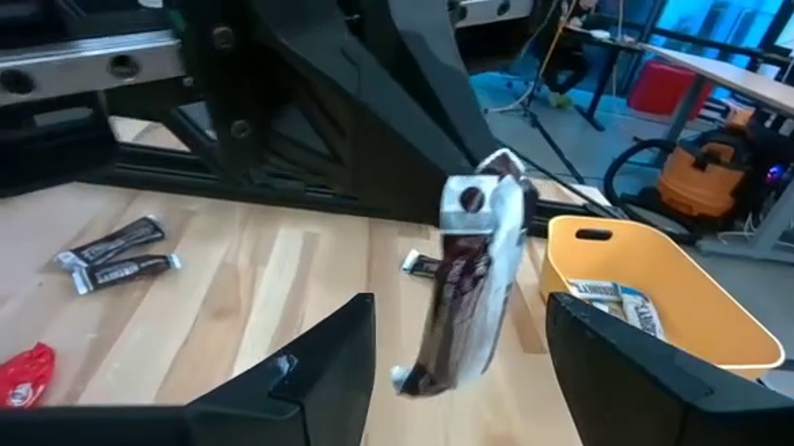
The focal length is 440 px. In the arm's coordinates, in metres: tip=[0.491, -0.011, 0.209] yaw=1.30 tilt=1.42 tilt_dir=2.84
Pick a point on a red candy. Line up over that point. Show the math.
Red candy: pixel (29, 370)
Where the gripper would land: (476, 317)
Offset right in the picture ≈ -0.234 m
Offset up in the picture ≈ 0.113 m (measured in the arm's xy plane; from this camera angle, the point appears below the landing spot)
Picture right, in the arm's axes = (cos(yaw), sin(yaw)) = (cos(1.30), sin(1.30)) = (0.267, 0.964)
Picture up, in the arm's axes = (-sin(yaw), cos(yaw)) = (-0.964, 0.267)
Move = offset right · picture right + offset up · picture up = -0.234 · (0.267, 0.964) + 0.113 · (-0.964, 0.267) = (-0.171, -0.195) m
Goal = tip + move = (0.491, -0.011) + (-0.171, -0.195) = (0.320, -0.206) m
Distance to move = √((-0.171)² + (-0.195)²) = 0.259 m
Lined up before the move (within 0.02 m)? 0.259 ≥ 0.02, so no
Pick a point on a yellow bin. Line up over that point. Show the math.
Yellow bin: pixel (622, 252)
Where the gripper would land: (476, 317)
Offset right in the picture ≈ 0.232 m
Offset up in the picture ≈ 0.342 m
Picture right, in the arm's axes = (cos(yaw), sin(yaw)) = (cos(1.30), sin(1.30)) = (0.267, 0.964)
Picture up, in the arm's axes = (-sin(yaw), cos(yaw)) = (-0.964, 0.267)
Move = offset right · picture right + offset up · picture up = 0.232 · (0.267, 0.964) + 0.342 · (-0.964, 0.267) = (-0.268, 0.315) m
Goal = tip + move = (0.491, -0.011) + (-0.268, 0.315) = (0.223, 0.304) m
Distance to move = √((-0.268)² + 0.315²) = 0.414 m
Lined up before the move (within 0.02 m)? 0.414 ≥ 0.02, so no
